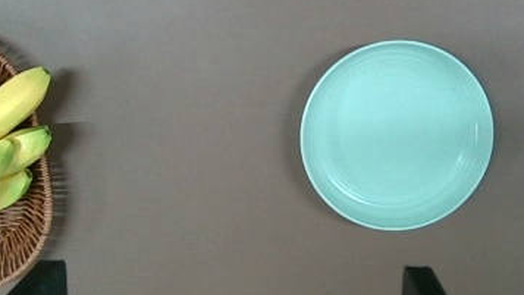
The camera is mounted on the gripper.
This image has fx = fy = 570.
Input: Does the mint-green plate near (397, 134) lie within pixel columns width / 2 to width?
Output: Yes.
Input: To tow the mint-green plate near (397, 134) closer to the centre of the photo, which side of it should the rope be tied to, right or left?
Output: Left.
